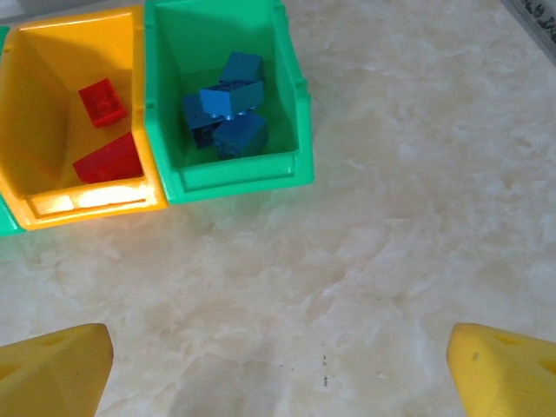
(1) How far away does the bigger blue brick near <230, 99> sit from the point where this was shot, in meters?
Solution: 0.271 m
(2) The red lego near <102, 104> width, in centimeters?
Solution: 3.3 cm
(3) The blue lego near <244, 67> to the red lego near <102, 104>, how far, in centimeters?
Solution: 14.3 cm
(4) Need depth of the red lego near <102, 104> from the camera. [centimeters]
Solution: 33.0 cm
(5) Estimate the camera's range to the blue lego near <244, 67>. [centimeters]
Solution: 32.4 cm
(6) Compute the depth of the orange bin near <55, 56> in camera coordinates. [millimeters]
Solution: 323 mm
